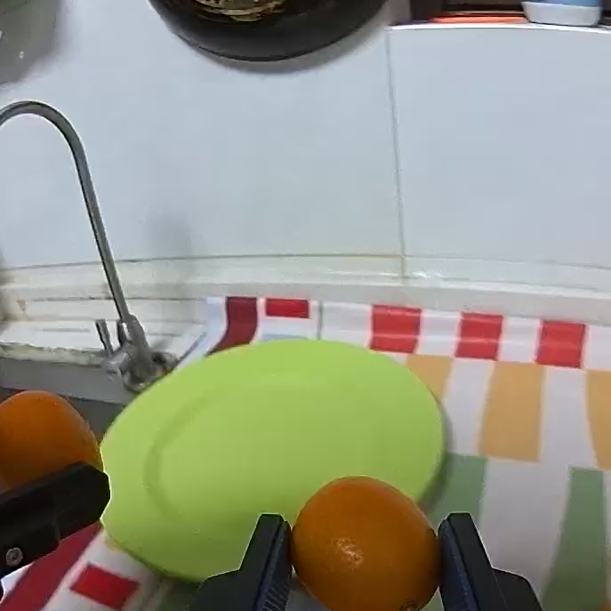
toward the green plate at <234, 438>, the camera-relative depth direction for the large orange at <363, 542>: farther
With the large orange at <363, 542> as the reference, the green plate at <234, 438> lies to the left in the picture.
